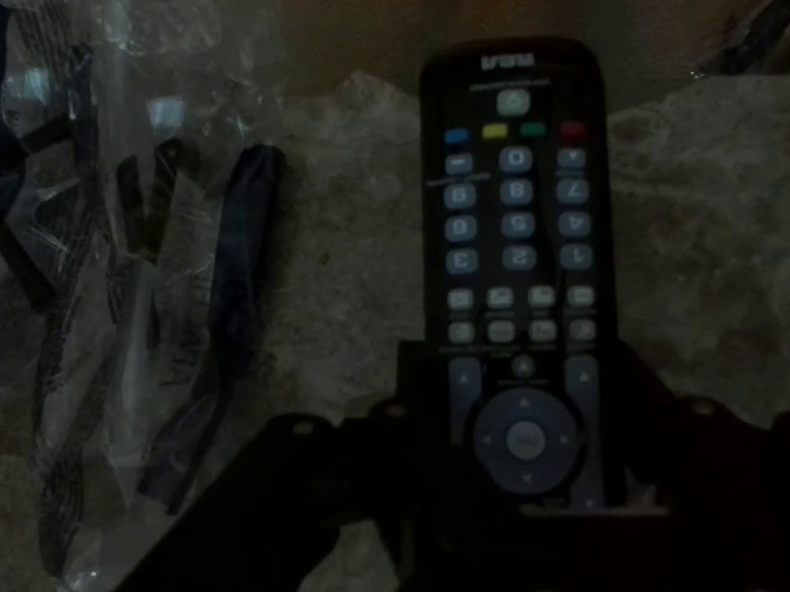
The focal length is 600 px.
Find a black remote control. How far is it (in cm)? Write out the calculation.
Location: (520, 302)
Edges: (425, 278), (613, 274)
Span in pixels = sqrt((613 - 425)^2 + (278 - 274)^2) = 188 px
Real span ≈ 4.6 cm
Distance from the camera = focal length * real span / span in pixels = 600 * 4.6 / 188 = 14.7 cm
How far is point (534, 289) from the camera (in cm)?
14.7
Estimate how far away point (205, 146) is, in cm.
19.4
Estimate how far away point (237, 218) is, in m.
0.196
